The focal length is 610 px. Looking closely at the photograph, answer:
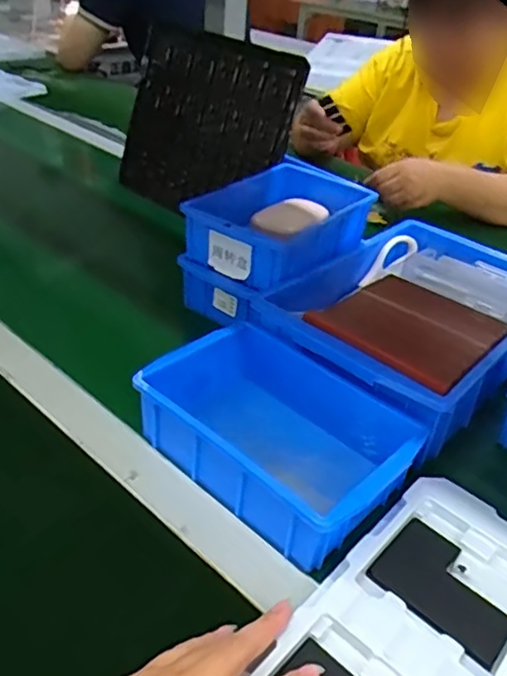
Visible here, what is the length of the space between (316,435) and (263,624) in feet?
0.648

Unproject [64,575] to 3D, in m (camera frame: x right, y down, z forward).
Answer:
(-0.161, 0.202, 0.525)

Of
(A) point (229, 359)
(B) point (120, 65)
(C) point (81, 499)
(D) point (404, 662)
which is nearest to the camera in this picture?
(D) point (404, 662)

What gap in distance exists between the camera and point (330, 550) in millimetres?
436

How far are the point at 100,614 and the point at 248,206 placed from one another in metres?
0.467

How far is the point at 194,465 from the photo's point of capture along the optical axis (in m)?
0.483

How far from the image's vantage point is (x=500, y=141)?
1100mm

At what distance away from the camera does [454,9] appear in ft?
3.441

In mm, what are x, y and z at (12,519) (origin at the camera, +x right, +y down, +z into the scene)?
(-186, 140, 477)

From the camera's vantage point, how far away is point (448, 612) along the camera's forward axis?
1.322 ft

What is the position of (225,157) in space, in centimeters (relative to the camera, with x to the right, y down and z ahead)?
(-4.1, -26.5, 88.7)

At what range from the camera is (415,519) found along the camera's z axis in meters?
0.456

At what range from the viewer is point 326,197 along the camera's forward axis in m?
0.754

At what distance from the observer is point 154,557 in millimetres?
558

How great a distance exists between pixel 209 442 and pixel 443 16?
0.963 metres

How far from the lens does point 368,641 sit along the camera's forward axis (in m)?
0.370

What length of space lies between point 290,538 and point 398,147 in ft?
3.253

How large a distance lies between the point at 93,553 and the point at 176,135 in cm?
66.8

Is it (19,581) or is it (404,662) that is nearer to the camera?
(404,662)

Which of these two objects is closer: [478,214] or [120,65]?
[478,214]

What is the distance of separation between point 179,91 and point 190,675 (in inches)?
34.13

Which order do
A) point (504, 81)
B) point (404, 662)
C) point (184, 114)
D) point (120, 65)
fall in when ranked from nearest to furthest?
point (404, 662)
point (184, 114)
point (504, 81)
point (120, 65)

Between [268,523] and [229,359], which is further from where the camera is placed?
[229,359]
